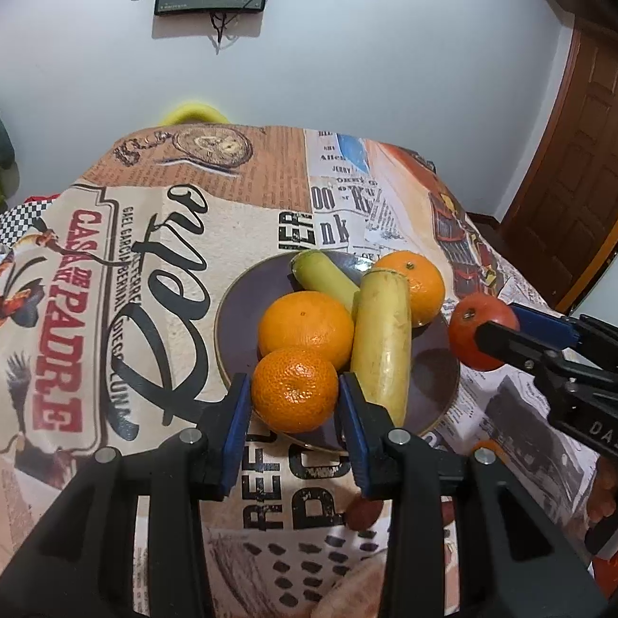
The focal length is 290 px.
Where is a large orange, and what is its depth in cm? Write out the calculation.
Pixel: (294, 385)
Edges: (294, 346), (294, 432)
Span in pixels = 432 - 346 = 86 px
Actual span ≈ 3.6 cm
Depth = focal length * actual span / span in pixels = 290 * 3.6 / 86 = 12.1 cm
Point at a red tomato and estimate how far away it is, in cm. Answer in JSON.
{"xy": [479, 307], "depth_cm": 15.0}
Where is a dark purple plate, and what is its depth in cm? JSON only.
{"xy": [268, 280], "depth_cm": 24.6}
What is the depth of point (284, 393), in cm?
11.0
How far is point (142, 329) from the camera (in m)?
0.197
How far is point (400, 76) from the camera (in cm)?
96.5
